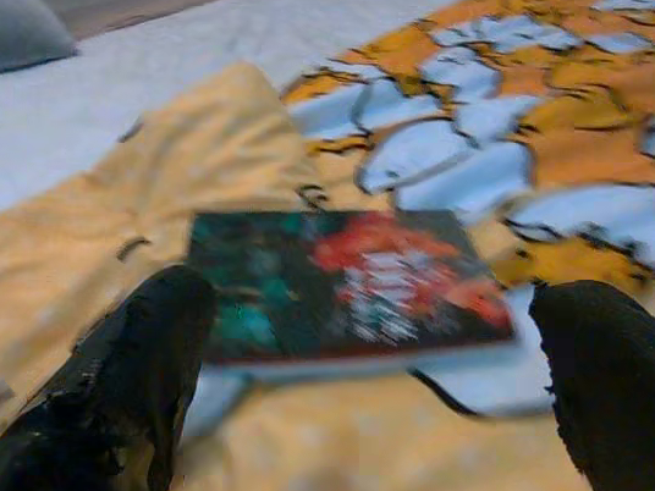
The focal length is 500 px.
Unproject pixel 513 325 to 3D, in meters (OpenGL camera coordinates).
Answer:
(0.100, -0.043, -0.263)

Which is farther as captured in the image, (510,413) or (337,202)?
(337,202)

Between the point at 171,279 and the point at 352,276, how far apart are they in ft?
0.707

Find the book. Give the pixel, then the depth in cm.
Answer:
[340,279], 30.2 cm

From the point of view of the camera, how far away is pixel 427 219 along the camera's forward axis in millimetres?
354

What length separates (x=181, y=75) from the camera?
831 mm

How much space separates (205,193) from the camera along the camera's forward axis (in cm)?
38.8

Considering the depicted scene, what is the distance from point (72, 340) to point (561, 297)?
0.291 metres

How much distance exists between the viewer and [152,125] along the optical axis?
0.436 meters

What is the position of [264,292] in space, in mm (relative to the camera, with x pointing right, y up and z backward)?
(-37, -28, -294)

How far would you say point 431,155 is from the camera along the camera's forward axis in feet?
1.452

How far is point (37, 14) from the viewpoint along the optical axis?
957 millimetres

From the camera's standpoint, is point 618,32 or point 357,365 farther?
point 618,32

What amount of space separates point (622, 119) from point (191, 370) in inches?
18.91

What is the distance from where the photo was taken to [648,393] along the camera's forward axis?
0.066 m

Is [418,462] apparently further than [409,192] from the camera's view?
No

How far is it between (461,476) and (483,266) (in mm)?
135

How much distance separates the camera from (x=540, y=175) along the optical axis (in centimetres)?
38.9
